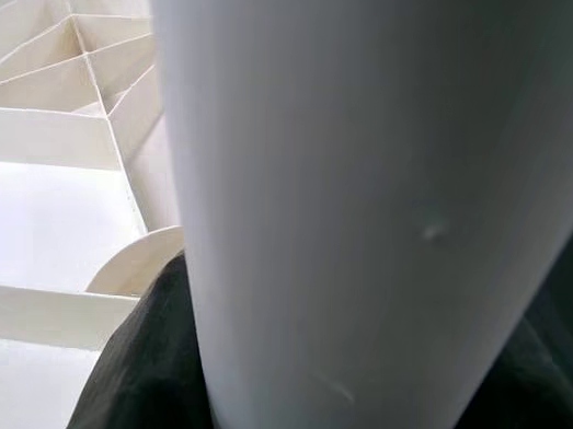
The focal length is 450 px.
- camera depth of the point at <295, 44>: 4 cm
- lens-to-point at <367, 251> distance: 5 cm
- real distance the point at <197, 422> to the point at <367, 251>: 3 cm
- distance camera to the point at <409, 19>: 4 cm
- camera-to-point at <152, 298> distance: 7 cm
